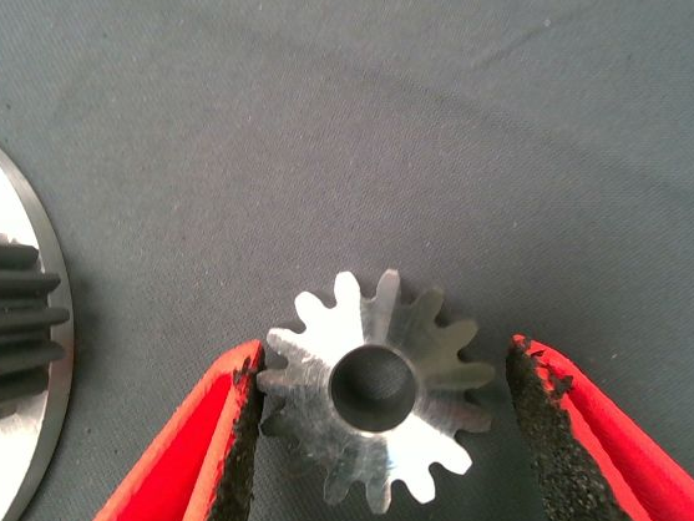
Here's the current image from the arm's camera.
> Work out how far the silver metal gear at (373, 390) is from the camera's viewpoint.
9.2 cm
